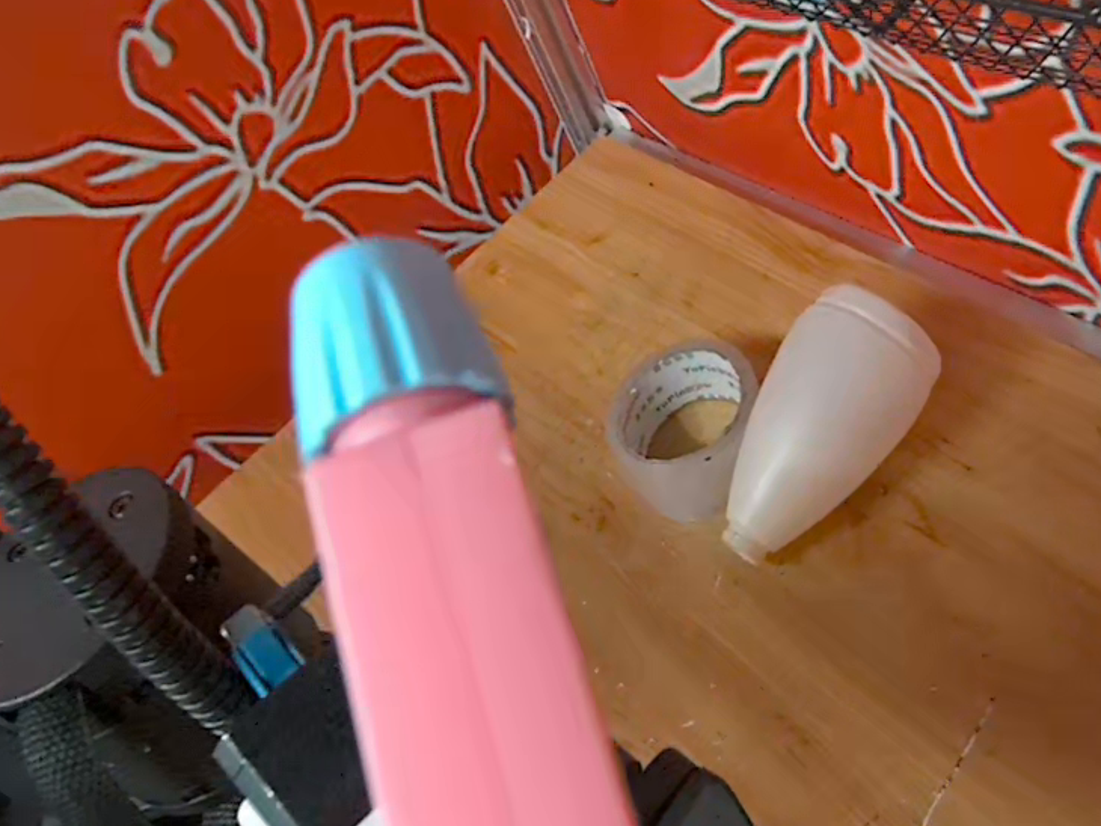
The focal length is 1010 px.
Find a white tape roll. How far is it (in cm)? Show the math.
Position in the image: (696, 374)
Edge pixels: (653, 506), (700, 341)
Size in the image = sqrt((700 - 653)^2 + (506 - 341)^2) = 172 px
Real size ≈ 10.2 cm
Distance = focal length * real size / size in the image = 1010 * 10.2 / 172 = 59.9 cm
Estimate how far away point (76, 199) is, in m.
0.675
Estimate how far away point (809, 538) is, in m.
0.563
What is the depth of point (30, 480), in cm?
15.6
